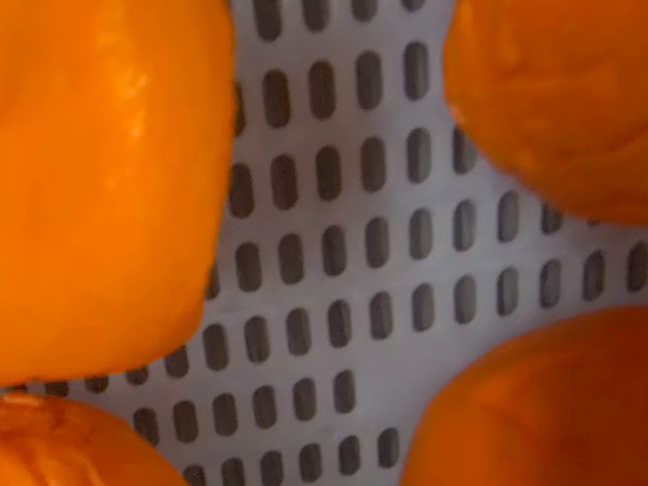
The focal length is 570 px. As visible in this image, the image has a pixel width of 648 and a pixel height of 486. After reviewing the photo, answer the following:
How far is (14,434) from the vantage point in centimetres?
7.6

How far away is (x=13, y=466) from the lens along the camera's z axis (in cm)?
7.0

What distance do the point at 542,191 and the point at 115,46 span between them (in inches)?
3.43

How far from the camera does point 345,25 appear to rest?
13.2 centimetres

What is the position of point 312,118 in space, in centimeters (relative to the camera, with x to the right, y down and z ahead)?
(-0.4, -2.5, 13.3)

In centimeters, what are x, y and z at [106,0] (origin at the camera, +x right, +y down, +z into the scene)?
(-2.3, -2.5, 6.1)

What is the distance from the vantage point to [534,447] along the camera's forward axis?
0.358 ft

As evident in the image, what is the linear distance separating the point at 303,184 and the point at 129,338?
7.3 centimetres

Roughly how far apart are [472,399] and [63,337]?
0.08m

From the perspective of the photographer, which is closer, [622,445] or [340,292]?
[622,445]

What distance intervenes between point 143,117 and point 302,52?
0.07 metres

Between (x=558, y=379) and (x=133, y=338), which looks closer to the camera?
(x=133, y=338)

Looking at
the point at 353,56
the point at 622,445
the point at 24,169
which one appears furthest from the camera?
the point at 353,56

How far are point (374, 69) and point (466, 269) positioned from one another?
0.05 metres

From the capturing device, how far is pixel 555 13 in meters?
0.10

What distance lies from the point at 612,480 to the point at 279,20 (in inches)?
3.80

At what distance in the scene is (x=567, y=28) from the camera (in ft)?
0.33

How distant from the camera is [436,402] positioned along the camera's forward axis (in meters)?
0.14

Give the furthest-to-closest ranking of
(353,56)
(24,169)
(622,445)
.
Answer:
(353,56) → (622,445) → (24,169)

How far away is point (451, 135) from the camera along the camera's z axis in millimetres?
145

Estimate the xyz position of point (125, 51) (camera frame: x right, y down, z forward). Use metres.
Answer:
(-0.022, -0.020, 0.062)

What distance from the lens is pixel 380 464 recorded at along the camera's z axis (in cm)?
15.2

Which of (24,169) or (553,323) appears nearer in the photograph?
(24,169)
